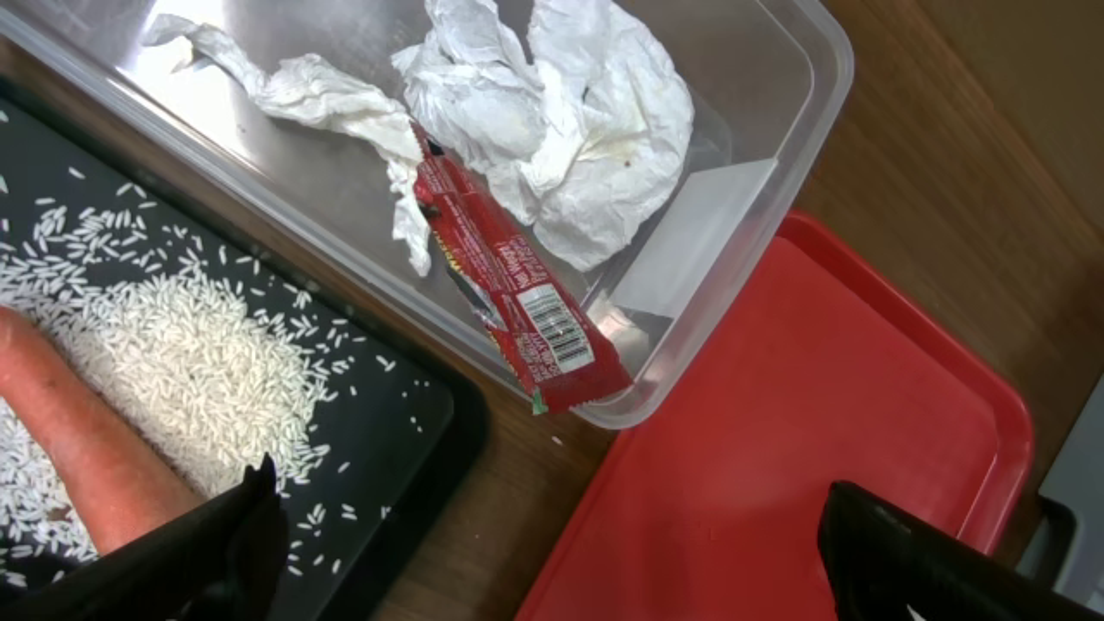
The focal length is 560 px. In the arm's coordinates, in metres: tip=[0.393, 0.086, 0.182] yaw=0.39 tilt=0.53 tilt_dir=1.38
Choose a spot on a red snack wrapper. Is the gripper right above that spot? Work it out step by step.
Red snack wrapper: pixel (558, 352)
Going straight down, the gripper lands at: (431, 371)
Offset right in the image ≈ 0.032 m
Offset up in the image ≈ 0.018 m
Image right, in the arm's axes = (cos(yaw), sin(yaw)) = (cos(0.39), sin(0.39)) = (0.925, 0.380)
Image up, in the arm's axes = (-sin(yaw), cos(yaw)) = (-0.380, 0.925)
Move = offset right × image right + offset up × image up = 0.032 × (0.925, 0.380) + 0.018 × (-0.380, 0.925) = (0.023, 0.029) m
Goal = tip + move = (0.393, 0.086) + (0.023, 0.029) = (0.416, 0.115) m
Distance to move = √(0.023² + 0.029²) = 0.037 m
Lined up (within 0.02 m)? 0.037 ≥ 0.02, so no
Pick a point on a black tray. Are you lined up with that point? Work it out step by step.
Black tray: pixel (404, 428)
Going straight down, the gripper lands at: (431, 371)
Offset right in the image ≈ -0.013 m
Offset up in the image ≈ -0.028 m
Image right, in the arm's axes = (cos(yaw), sin(yaw)) = (cos(0.39), sin(0.39)) = (0.925, 0.380)
Image up, in the arm's axes = (-sin(yaw), cos(yaw)) = (-0.380, 0.925)
Move = offset right × image right + offset up × image up = -0.013 × (0.925, 0.380) + (-0.028) × (-0.380, 0.925) = (-0.001, -0.031) m
Goal = tip + move = (0.393, 0.086) + (-0.001, -0.031) = (0.392, 0.055) m
Distance to move = √((-0.001)² + (-0.031)²) = 0.031 m
Lined up (within 0.02 m)? 0.031 ≥ 0.02, so no
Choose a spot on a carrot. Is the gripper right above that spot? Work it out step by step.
Carrot: pixel (128, 492)
Going straight down, the gripper lands at: (431, 371)
Offset right in the image ≈ -0.121 m
Offset up in the image ≈ -0.041 m
Image right, in the arm's axes = (cos(yaw), sin(yaw)) = (cos(0.39), sin(0.39)) = (0.925, 0.380)
Image up, in the arm's axes = (-sin(yaw), cos(yaw)) = (-0.380, 0.925)
Move = offset right × image right + offset up × image up = -0.121 × (0.925, 0.380) + (-0.041) × (-0.380, 0.925) = (-0.096, -0.084) m
Goal = tip + move = (0.393, 0.086) + (-0.096, -0.084) = (0.297, 0.002) m
Distance to move = √((-0.096)² + (-0.084)²) = 0.128 m
Lined up (within 0.02 m)? 0.128 ≥ 0.02, so no
